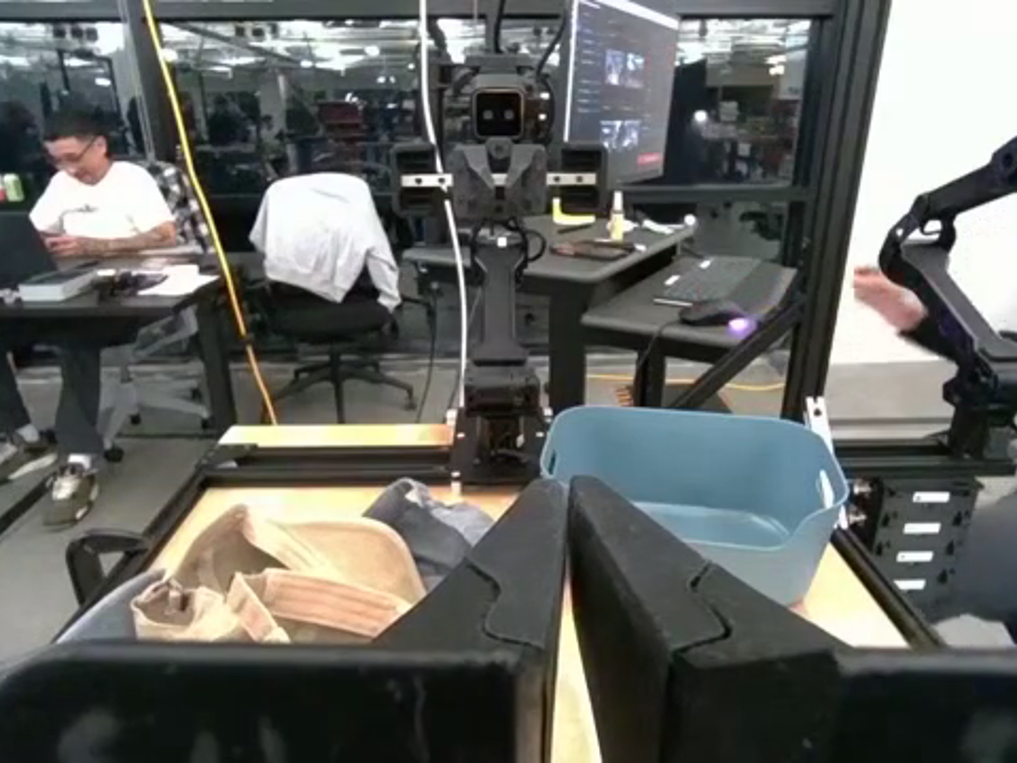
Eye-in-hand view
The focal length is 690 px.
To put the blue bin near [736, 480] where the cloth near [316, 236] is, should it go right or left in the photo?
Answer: left
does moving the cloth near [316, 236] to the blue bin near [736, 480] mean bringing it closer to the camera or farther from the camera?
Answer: closer
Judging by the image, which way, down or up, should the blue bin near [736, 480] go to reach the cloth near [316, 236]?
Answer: up
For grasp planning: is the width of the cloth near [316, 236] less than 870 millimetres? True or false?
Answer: true
